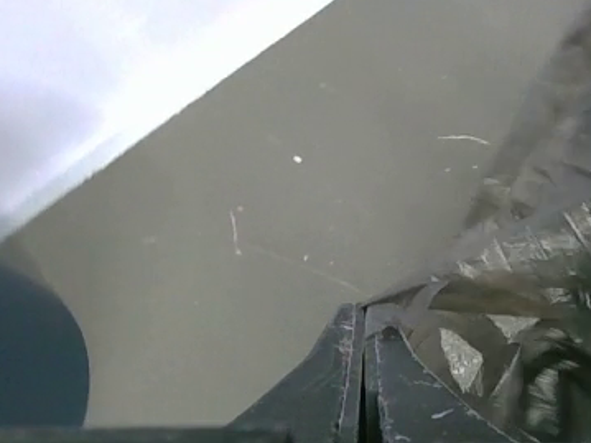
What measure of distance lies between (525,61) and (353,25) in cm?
16.0

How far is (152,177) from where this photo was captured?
1.838ft

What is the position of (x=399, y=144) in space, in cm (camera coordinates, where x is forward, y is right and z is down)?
(51.7, 8.4, -6.3)

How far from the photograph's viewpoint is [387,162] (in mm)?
512

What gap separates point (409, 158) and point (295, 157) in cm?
9.4

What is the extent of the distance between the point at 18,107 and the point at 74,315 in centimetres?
17.1

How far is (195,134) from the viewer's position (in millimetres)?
572

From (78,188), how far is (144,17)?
0.155 meters

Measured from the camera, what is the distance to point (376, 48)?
56.9cm

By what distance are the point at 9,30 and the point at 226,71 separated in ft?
0.590

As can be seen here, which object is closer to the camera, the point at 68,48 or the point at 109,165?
the point at 68,48

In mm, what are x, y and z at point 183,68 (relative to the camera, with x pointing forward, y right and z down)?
(595, -100, -138)

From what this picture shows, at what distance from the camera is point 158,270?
516 millimetres

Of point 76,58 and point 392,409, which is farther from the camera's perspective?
point 76,58

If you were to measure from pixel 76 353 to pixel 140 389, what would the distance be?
55 mm

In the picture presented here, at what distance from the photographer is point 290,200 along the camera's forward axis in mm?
517

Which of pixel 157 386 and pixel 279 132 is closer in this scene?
pixel 157 386

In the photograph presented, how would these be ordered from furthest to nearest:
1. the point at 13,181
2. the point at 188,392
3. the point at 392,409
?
1. the point at 13,181
2. the point at 188,392
3. the point at 392,409

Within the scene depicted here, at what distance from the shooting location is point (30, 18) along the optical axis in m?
0.495

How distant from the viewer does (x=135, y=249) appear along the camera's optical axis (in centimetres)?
53.0

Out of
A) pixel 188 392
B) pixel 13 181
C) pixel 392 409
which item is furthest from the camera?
pixel 13 181

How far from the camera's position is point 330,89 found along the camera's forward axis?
0.559m

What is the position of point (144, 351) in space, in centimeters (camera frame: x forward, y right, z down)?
(48.7, -11.1, 9.6)
